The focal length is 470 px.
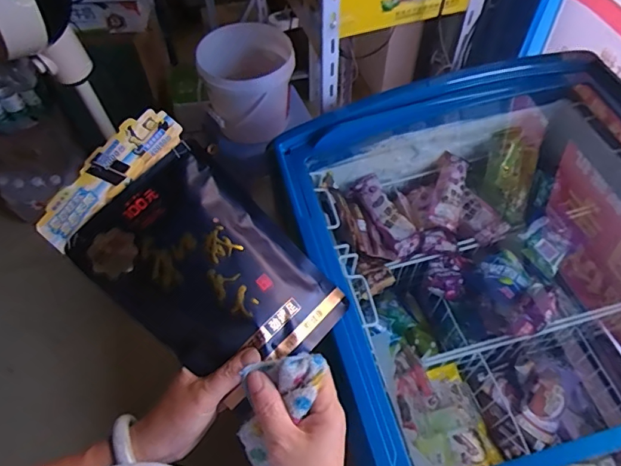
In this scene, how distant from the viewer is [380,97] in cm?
92.6

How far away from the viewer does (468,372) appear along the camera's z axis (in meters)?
0.860

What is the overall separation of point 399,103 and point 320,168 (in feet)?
0.648

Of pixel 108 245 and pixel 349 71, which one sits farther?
pixel 349 71

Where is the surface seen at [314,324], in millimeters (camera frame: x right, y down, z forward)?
(3, 83, 432)

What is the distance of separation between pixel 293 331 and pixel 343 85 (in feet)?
4.967

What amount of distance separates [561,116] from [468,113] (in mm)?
192

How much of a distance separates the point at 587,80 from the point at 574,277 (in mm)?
734

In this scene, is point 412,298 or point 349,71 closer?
point 412,298

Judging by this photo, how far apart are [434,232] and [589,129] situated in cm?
35.0

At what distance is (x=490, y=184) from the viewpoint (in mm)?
943

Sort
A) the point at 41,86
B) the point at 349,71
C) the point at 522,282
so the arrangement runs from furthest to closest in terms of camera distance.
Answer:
1. the point at 349,71
2. the point at 41,86
3. the point at 522,282

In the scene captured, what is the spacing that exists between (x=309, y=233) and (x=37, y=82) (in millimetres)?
1147

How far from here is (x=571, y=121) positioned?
0.942 metres

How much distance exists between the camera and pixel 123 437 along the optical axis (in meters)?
0.408

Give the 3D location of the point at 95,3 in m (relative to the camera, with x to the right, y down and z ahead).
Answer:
(-0.600, -0.640, 1.318)

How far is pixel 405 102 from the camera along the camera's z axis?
0.926 metres

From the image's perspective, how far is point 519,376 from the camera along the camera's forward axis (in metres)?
0.864

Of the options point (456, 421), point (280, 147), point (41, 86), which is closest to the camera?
point (456, 421)

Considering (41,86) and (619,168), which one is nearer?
(619,168)

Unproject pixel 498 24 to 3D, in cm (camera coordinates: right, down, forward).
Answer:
(78.1, -86.3, 197.9)

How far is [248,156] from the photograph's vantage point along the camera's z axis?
1302 mm

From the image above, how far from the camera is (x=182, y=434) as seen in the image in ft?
1.321
